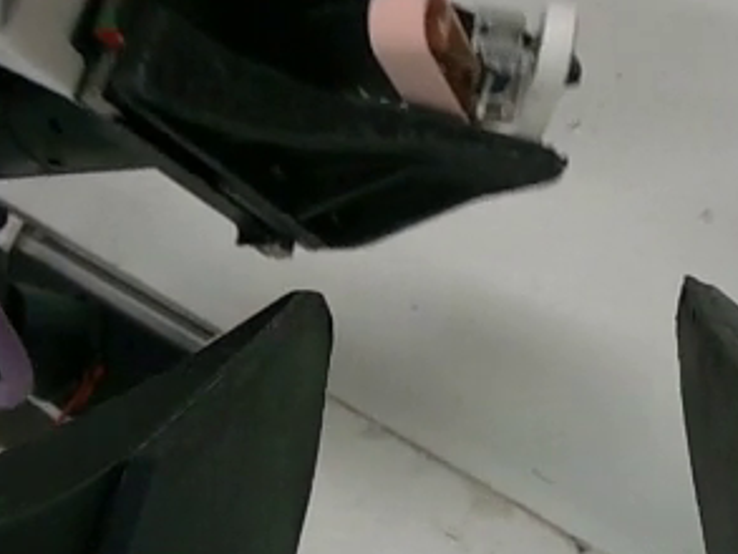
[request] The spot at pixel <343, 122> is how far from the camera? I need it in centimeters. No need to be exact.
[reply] approx. 27 centimeters
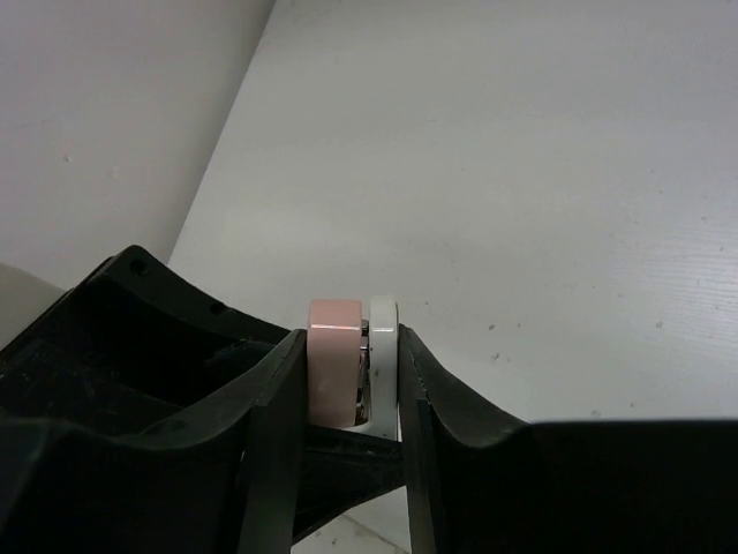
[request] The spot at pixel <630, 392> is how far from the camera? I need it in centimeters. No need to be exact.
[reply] approx. 33 centimeters
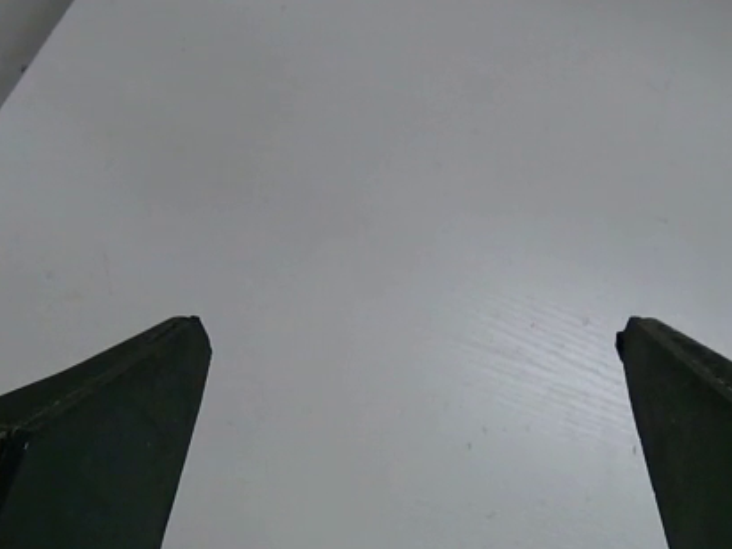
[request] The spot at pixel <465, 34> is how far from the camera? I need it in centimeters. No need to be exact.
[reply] approx. 46 centimeters
